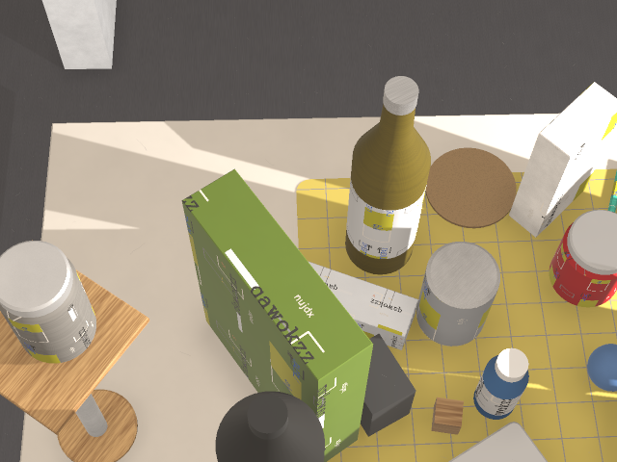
Operator: camera-to-can at (457, 293) minus camera-to-jar at (45, 302) in centimetres? A rough figure will do. Use a full sentence.
Robot: The distance from the camera to the can at (457, 293) exceeds that to the jar at (45, 302) by 29 cm.
Operator: camera-to-spot at pixel (186, 190) minus camera-to-box at (564, 159) in centimetres? A rough figure will do. Use a full sentence.
Robot: The distance from the camera to the spot at pixel (186, 190) exceeds that to the box at (564, 159) by 17 cm.
Operator: Give an estimate of the distance between the bottle at (388, 184) and the box at (564, 159). In centimetres, please. A rough figure will do. Use a full sentence.
Robot: The direct distance between the bottle at (388, 184) and the box at (564, 159) works out to 19 cm.
Operator: How far from the camera would you say the bottle at (388, 184) is in centimetres? A rough figure will do. Use a full sentence.
Robot: The bottle at (388, 184) lies at roughly 102 cm from the camera.
Operator: How far away from the viewer does the spot at pixel (496, 171) sit in centimetres? A rough figure will do. Use a full sentence.
Robot: The camera's distance to the spot at pixel (496, 171) comes out to 125 cm.
Operator: So how far is the spot at pixel (421, 173) from the jar at (45, 302) in centimetres? A rough figure will do. Use a full sentence.
Robot: The straight-line distance between the spot at pixel (421, 173) and the jar at (45, 302) is 41 cm.
Operator: How far is the spot at pixel (421, 173) from me, looking through this camera in centimetres? A rough figure will do. Use a full sentence.
Robot: Measured from the camera, the spot at pixel (421, 173) is 103 cm away.
